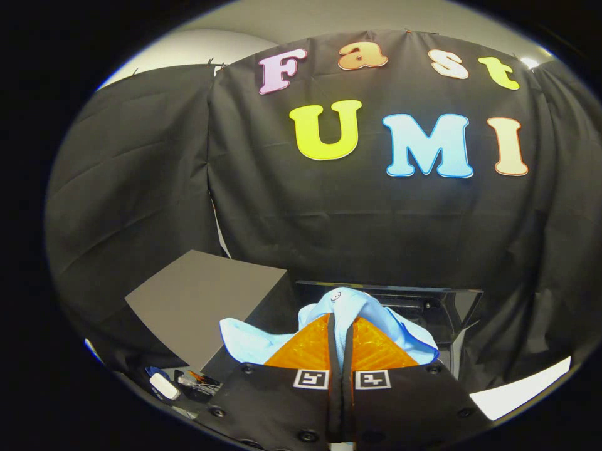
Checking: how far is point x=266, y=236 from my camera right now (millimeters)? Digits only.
1073
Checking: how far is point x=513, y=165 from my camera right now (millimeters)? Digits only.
444
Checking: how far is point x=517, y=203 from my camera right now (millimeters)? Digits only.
485
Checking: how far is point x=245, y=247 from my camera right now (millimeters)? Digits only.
1115
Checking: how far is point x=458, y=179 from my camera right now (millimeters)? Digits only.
609
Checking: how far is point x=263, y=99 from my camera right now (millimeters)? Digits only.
856
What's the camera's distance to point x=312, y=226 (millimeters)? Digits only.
981
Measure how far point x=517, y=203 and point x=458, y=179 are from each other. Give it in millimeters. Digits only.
317
